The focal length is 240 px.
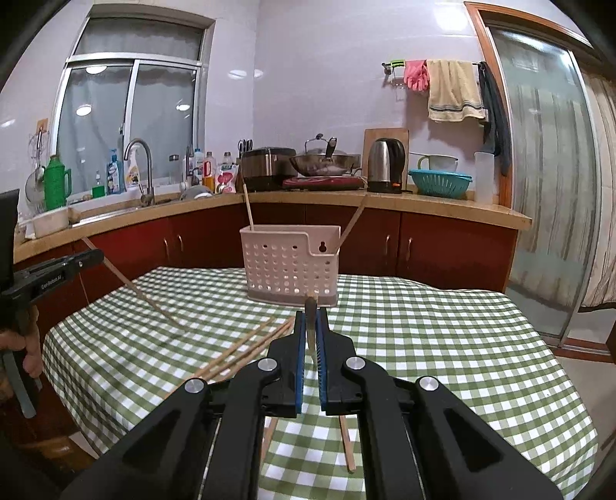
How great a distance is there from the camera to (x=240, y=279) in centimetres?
58.7

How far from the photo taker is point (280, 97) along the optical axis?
1427 mm

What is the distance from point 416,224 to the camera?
65.4 cm

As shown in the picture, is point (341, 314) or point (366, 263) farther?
point (366, 263)

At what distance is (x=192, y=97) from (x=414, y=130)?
1599mm

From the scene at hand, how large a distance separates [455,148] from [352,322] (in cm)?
107.4

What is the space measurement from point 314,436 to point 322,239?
0.350m

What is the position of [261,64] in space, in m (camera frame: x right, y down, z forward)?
(-0.394, -1.610, 1.423)

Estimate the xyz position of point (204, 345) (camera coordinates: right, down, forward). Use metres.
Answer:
(-0.167, 0.136, 0.332)

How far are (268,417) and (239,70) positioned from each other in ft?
6.947

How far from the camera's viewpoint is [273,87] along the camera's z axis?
1.432 metres

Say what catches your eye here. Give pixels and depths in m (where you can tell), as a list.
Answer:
- chopstick (311,330)
- caddy (291,265): 0.429 m

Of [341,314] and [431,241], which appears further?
[431,241]

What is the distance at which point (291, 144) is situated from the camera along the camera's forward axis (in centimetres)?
149.2

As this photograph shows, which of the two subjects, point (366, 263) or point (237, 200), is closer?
point (366, 263)

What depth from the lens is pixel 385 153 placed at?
0.836 meters

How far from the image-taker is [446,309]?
1.358ft

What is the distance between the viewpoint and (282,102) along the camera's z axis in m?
1.431
